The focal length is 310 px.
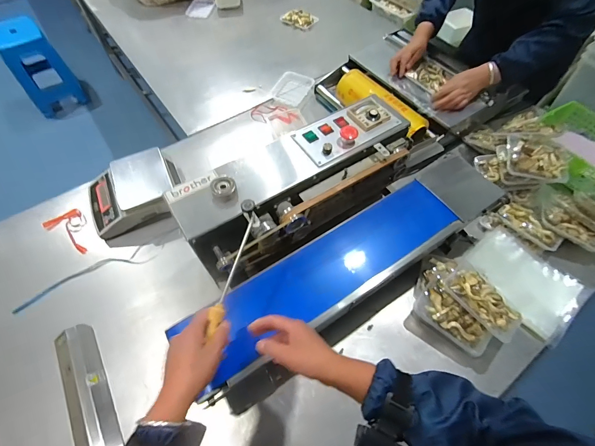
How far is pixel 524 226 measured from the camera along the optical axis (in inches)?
30.65

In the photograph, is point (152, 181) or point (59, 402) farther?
point (152, 181)

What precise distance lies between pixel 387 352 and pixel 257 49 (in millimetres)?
1409

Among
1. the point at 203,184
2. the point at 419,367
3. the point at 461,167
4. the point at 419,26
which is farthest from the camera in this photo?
the point at 419,26

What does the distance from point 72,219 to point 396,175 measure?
0.911 metres

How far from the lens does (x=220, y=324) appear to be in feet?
1.485

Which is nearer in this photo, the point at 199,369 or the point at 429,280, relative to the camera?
the point at 199,369

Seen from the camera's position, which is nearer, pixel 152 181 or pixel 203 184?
pixel 203 184

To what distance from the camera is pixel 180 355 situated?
40.1 centimetres

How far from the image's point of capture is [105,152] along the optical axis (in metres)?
2.183

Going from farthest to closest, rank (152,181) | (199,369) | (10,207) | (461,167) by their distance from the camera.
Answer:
1. (10,207)
2. (152,181)
3. (461,167)
4. (199,369)

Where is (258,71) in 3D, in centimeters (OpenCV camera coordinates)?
(-15.7, -60.7, 123.1)

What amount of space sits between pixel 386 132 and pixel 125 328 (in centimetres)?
76.8

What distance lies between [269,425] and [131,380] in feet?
1.040

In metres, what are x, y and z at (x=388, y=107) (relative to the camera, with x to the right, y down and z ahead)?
(0.214, -0.272, 0.727)

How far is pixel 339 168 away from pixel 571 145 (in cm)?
86.5

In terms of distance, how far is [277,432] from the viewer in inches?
24.46

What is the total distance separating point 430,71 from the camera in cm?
103.7

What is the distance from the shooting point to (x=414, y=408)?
1.254ft

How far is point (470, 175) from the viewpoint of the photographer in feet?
2.498

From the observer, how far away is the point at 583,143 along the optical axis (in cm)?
96.1

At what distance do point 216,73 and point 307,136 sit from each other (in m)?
0.764

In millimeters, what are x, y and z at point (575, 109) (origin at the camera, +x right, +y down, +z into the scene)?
(900, -368, 995)
